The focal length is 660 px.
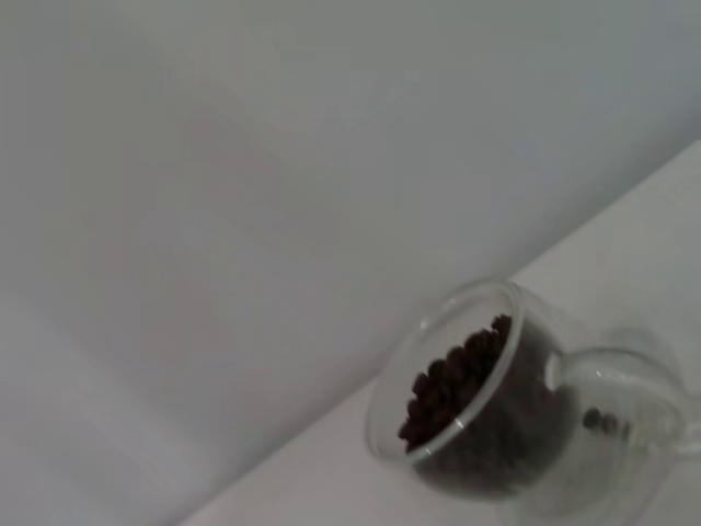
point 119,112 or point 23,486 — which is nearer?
point 119,112

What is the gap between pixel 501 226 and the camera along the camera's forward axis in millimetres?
464

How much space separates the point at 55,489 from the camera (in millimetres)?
593

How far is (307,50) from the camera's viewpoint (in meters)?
0.40

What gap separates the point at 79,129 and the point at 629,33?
1.111ft

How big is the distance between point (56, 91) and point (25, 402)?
26.5 centimetres

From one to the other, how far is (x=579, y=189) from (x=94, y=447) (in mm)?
443

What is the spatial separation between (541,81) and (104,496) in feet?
1.66

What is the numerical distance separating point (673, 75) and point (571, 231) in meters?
0.12

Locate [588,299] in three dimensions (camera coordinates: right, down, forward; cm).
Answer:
(13.9, 2.1, 40.1)

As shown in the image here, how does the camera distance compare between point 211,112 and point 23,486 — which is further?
point 23,486

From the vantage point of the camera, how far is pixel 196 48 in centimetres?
39.4

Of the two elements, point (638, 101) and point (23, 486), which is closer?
point (638, 101)

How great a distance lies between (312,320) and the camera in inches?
19.94

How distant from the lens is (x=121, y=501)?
1.990ft

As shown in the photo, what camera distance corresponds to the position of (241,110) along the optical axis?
0.42m

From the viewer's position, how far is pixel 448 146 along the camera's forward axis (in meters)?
0.43

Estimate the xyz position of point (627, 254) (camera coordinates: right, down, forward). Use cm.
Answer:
(16.3, -0.6, 40.4)

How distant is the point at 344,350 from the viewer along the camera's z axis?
0.52 meters

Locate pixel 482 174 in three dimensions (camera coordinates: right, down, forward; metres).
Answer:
(0.083, -0.060, 0.442)

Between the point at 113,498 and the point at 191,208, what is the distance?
0.31 metres
